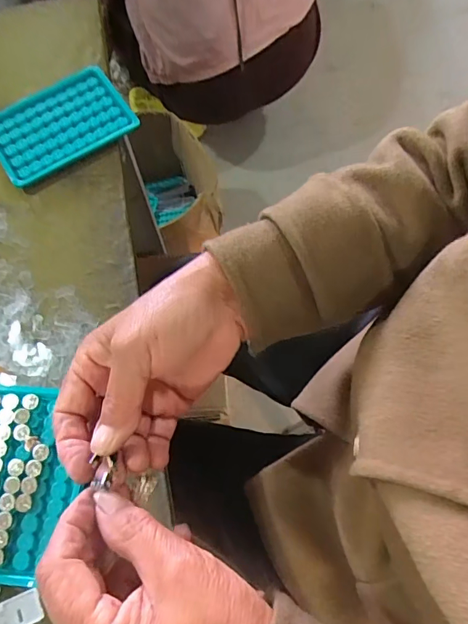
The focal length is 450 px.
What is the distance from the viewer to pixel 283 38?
1.016m

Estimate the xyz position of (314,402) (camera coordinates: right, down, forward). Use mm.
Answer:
(68, 76, 377)

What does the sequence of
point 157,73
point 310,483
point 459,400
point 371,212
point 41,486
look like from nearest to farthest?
point 459,400
point 371,212
point 41,486
point 310,483
point 157,73

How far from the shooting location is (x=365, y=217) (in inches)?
10.76

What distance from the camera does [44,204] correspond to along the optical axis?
1.354 feet

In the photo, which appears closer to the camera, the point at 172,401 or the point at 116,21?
the point at 172,401

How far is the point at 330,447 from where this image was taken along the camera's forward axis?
36.5 centimetres

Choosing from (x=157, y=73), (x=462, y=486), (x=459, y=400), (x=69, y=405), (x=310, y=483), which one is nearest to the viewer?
(x=462, y=486)

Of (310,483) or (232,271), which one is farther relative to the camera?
(310,483)

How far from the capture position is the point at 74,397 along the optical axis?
0.252 m

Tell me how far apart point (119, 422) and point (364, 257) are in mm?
171

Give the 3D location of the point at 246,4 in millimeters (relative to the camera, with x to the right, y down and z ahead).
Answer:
(24, -600, 910)

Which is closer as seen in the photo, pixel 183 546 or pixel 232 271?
pixel 183 546

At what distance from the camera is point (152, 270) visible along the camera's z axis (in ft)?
2.804

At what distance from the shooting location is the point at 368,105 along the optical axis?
1361mm

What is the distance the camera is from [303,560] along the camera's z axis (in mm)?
385

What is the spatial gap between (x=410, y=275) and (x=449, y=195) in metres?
0.053

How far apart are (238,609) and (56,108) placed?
1.459 feet

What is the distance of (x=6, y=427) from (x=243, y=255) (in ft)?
0.696

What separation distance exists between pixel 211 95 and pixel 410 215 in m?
0.923

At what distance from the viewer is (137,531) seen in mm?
208

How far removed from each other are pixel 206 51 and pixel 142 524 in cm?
96.4

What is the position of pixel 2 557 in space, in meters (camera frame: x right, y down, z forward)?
(-0.152, 0.161, 0.290)
